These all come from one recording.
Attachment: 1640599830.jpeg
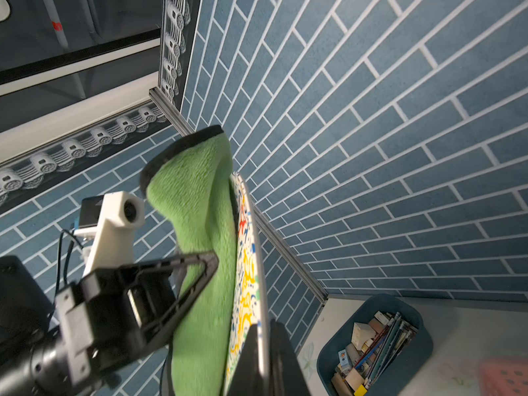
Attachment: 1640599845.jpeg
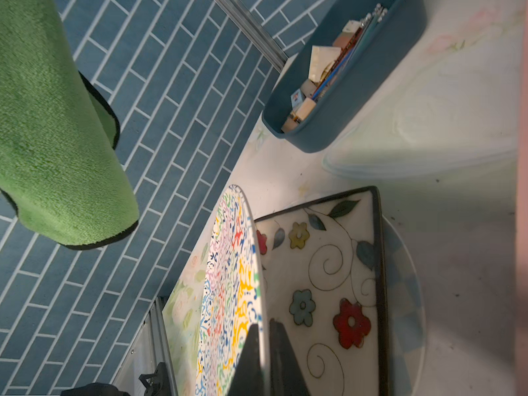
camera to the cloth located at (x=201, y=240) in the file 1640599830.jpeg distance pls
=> 17.8 centimeters.
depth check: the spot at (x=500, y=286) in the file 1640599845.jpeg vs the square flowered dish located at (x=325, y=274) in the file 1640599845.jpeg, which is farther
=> The square flowered dish located at (x=325, y=274) in the file 1640599845.jpeg.
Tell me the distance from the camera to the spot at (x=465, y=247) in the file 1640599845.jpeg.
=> 17.1 centimeters.
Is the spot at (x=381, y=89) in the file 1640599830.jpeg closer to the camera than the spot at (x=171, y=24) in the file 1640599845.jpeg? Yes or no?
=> Yes.
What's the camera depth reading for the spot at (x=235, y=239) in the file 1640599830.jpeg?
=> 18.1 centimeters.
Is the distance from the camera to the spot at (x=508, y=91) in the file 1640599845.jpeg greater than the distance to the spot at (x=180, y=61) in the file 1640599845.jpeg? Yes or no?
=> No.
